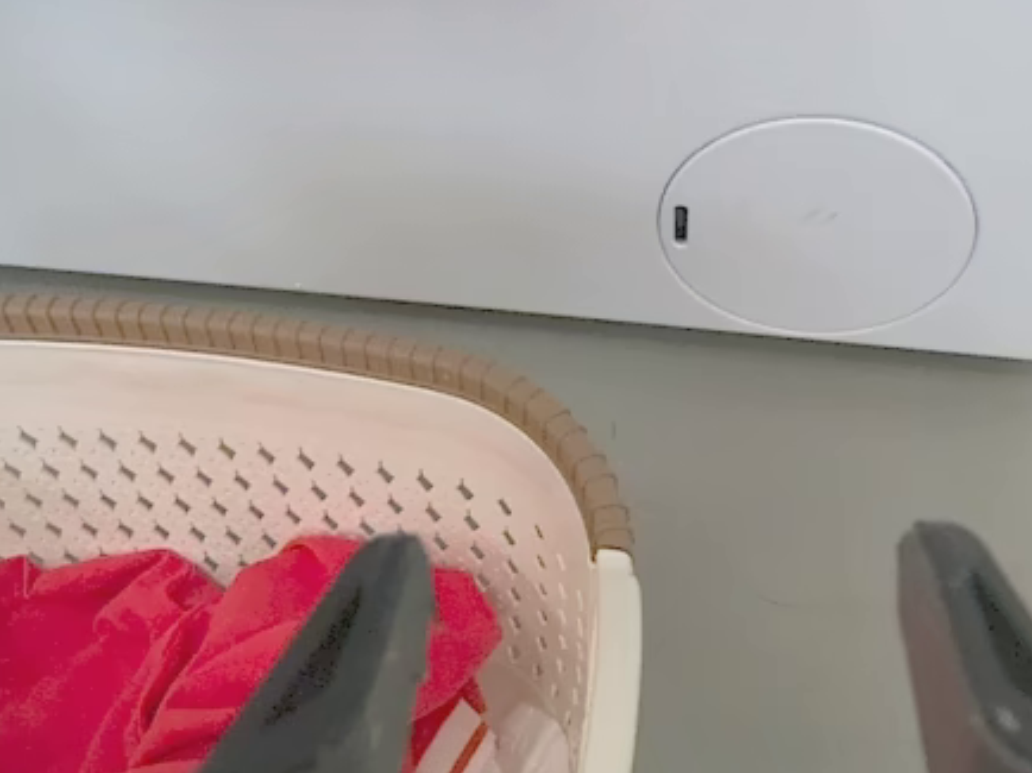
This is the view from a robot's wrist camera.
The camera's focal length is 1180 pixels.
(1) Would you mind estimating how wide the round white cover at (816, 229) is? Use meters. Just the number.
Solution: 0.107
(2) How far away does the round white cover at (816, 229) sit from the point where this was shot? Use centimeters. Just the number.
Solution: 39.6
